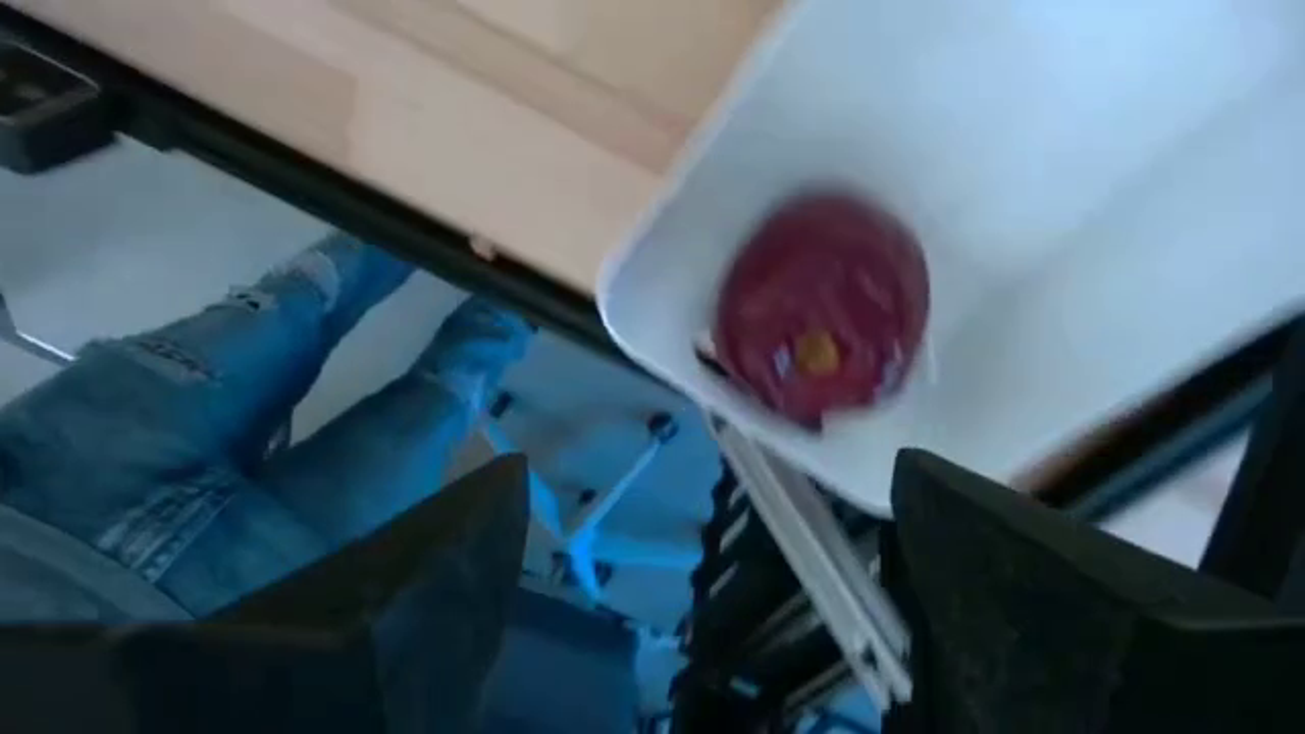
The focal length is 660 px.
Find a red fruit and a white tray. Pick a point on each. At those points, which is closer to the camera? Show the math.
Red fruit: pixel (822, 308), depth ≈ 19.5 cm
White tray: pixel (1071, 131), depth ≈ 21.7 cm
Compare the depths: 19.5 < 21.7
Closer to the camera: red fruit
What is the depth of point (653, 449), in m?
1.435
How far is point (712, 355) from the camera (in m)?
0.227
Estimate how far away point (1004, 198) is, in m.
0.236
